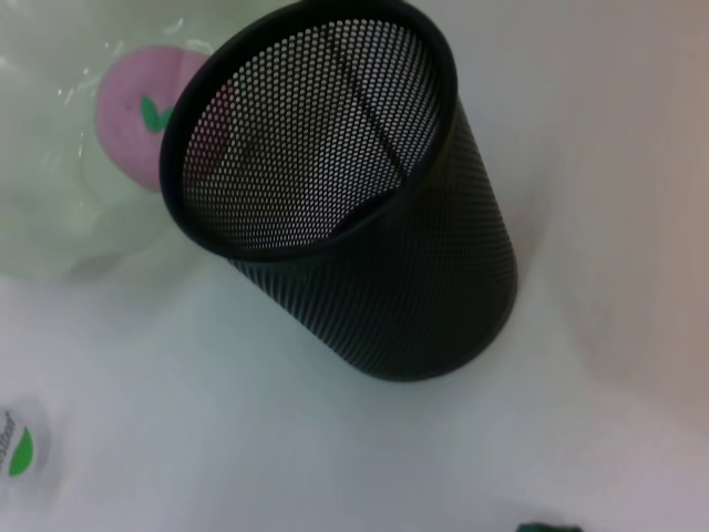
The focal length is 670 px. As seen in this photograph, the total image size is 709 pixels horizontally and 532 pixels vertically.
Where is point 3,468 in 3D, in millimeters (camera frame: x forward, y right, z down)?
(252, -134, 75)

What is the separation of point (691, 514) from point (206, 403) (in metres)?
0.171

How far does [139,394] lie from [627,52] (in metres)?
0.240

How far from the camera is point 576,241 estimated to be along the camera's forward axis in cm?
24.0

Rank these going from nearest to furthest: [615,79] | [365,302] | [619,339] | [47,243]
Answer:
[365,302] → [619,339] → [615,79] → [47,243]

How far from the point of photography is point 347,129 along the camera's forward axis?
228mm

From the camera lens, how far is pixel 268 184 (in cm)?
22.4

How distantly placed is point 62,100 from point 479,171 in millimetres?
272

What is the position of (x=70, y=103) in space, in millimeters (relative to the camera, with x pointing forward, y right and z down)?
(365, -157, -88)

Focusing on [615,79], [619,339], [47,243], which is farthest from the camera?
[47,243]

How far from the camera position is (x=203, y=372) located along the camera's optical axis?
0.271 metres

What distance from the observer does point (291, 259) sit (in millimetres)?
156

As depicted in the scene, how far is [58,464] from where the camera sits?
0.905 ft

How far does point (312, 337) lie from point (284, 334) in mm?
13

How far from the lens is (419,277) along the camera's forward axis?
180 mm

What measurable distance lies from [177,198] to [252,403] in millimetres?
105

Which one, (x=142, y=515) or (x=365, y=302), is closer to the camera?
(x=365, y=302)

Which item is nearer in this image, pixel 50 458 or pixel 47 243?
pixel 50 458

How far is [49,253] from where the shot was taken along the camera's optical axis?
321mm

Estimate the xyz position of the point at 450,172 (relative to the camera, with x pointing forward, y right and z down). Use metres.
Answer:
(0.164, 0.022, -0.023)

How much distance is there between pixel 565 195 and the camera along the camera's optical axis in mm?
250

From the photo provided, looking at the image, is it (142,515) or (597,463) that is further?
(142,515)

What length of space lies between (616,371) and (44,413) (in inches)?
9.11
